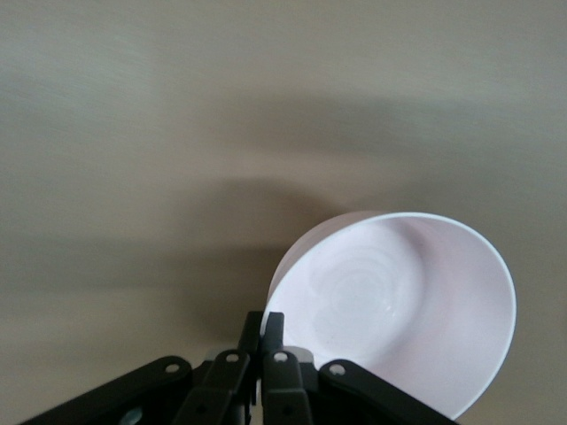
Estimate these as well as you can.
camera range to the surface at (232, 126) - 19.9 centimetres.
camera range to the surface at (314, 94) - 20.0 centimetres.
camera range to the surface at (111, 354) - 23.3 centimetres.
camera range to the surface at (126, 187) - 20.0 centimetres.
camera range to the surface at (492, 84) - 21.4 centimetres.
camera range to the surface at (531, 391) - 30.4 centimetres.
